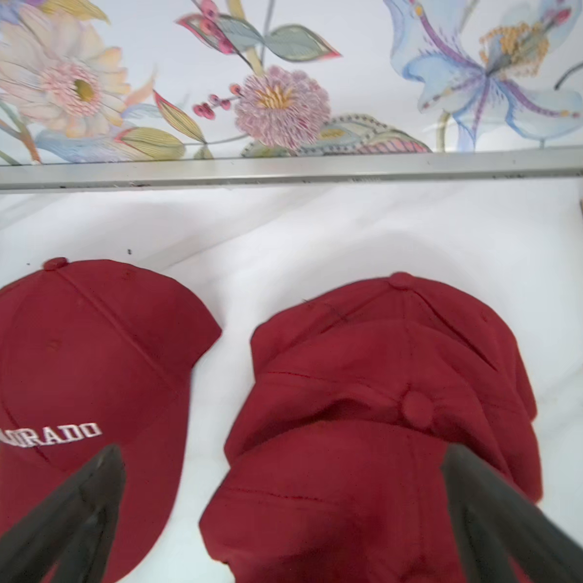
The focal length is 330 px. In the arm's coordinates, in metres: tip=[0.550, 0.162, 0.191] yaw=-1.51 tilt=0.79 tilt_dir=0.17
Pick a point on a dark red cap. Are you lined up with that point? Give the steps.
Dark red cap: at (402, 296)
Where the gripper would land if lowered vertically: (298, 440)
Error right in the image ~ 0.063 m
Error up in the image ~ 0.075 m
Image right, in the arm's axes = (cos(yaw), sin(yaw)) = (cos(-1.51), sin(-1.51)) = (0.061, -0.998)
Image up, in the arm's axes = (-sin(yaw), cos(yaw)) = (0.998, 0.061)
Move = error right * image right + error up * image up = 0.063 * (0.061, -0.998) + 0.075 * (0.998, 0.061) = (0.079, -0.058) m
Goal = tip + move = (0.550, 0.162) + (0.079, -0.058) = (0.629, 0.104) m
Distance to move = sqrt(0.079**2 + (-0.058)**2) = 0.098 m
Lined up (within 0.02 m)? 0.098 >= 0.02, so no
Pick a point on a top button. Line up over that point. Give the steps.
Top button: at (53, 263)
Where the gripper would land if lowered vertically: (298, 440)
Error right in the image ~ -0.170 m
Error up in the image ~ 0.100 m
Image right, in the arm's axes = (cos(yaw), sin(yaw)) = (cos(-1.51), sin(-1.51)) = (0.061, -0.998)
Image up, in the arm's axes = (-sin(yaw), cos(yaw)) = (0.998, 0.061)
Move = error right * image right + error up * image up = -0.170 * (0.061, -0.998) + 0.100 * (0.998, 0.061) = (0.089, 0.176) m
Goal = tip + move = (0.550, 0.162) + (0.089, 0.176) = (0.639, 0.338) m
Distance to move = sqrt(0.089**2 + 0.176**2) = 0.197 m
Lined up before moving (within 0.02 m)? 0.197 >= 0.02, so no
